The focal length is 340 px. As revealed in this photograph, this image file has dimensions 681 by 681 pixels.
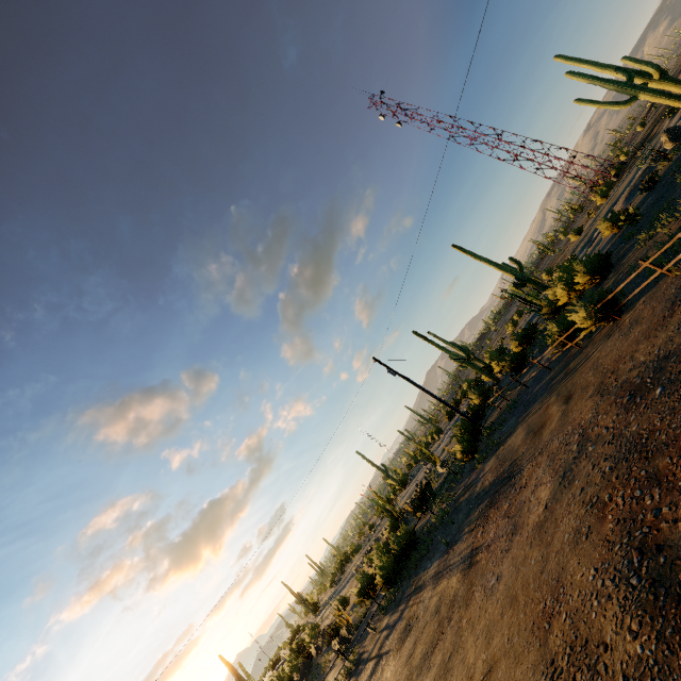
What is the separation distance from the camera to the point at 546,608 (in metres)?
5.79

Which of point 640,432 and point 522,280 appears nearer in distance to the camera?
point 640,432

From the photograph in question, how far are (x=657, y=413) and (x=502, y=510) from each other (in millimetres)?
6136

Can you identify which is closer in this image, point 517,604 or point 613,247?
point 517,604

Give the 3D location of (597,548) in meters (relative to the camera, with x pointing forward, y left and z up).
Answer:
(5.49, -4.14, -3.36)

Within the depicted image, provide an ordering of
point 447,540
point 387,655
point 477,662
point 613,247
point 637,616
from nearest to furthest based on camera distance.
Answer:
1. point 637,616
2. point 477,662
3. point 387,655
4. point 447,540
5. point 613,247

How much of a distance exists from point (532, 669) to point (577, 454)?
4774mm

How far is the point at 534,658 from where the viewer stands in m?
5.34

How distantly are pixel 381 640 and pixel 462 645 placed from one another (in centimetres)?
881

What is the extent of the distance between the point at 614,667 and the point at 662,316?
8.50 meters

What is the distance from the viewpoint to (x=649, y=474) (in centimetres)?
547

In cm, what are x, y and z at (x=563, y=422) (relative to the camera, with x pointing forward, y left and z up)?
(1080, -707, -262)

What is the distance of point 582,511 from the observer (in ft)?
21.2

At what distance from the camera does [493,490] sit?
13164 mm

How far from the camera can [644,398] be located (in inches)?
278

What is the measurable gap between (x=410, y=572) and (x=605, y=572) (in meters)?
15.1

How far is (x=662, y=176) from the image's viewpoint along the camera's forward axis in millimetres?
21375

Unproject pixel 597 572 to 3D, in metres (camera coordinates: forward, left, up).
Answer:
(5.15, -3.89, -3.52)

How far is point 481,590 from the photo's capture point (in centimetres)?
862

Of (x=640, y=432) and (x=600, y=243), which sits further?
(x=600, y=243)

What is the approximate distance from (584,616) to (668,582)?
145 cm

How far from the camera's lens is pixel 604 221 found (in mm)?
22453

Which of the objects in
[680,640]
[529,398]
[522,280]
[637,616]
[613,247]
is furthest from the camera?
[522,280]
